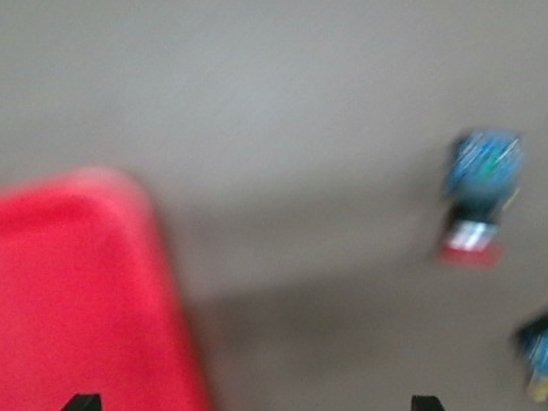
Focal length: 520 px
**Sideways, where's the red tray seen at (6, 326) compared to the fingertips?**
left by 181 millimetres

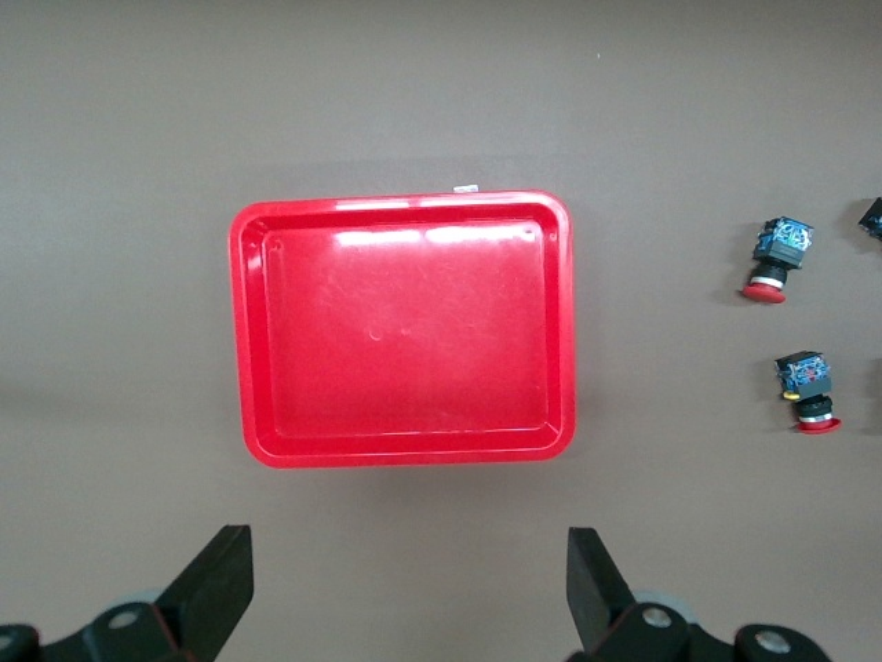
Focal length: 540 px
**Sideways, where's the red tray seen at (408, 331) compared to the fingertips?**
left by 29 millimetres

